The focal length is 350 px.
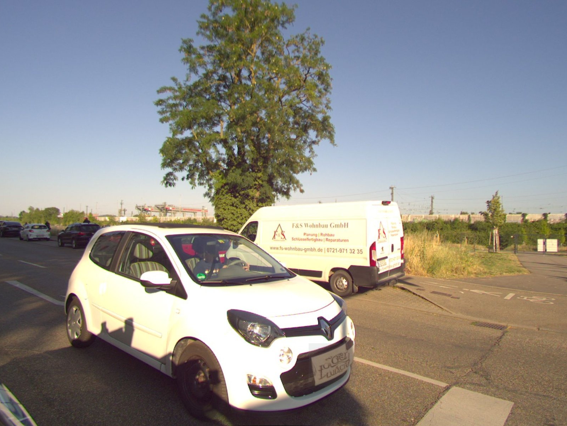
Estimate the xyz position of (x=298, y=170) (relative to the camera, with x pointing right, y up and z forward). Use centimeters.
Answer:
(85, 243, 2059)

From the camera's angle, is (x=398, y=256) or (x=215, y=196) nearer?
(x=398, y=256)

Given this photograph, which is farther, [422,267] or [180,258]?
[422,267]

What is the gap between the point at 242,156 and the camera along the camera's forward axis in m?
20.3

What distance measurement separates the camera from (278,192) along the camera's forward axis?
75.3 feet

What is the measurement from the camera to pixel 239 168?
2132 cm

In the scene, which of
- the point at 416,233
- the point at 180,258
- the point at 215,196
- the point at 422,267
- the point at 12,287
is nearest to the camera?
the point at 180,258

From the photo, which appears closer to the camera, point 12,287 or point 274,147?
point 12,287

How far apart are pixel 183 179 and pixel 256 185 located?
20.1ft

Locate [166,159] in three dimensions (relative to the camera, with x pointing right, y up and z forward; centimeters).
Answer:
(-736, 326, 2190)

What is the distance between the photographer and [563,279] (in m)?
13.1

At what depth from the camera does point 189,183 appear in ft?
73.0

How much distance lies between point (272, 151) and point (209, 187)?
5.70 metres

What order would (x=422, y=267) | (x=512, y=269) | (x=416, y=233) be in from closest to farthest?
1. (x=422, y=267)
2. (x=416, y=233)
3. (x=512, y=269)

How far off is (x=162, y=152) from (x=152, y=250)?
16.6 m

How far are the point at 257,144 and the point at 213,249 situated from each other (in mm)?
17114

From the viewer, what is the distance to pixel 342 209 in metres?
9.34

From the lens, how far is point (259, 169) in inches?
826

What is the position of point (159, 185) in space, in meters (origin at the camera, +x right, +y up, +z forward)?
(-7.64, 1.66, 21.55)

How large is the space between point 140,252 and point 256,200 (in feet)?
59.6

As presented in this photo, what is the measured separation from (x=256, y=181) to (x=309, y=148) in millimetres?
5835

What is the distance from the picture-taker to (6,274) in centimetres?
980

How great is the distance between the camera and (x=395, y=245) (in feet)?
31.8
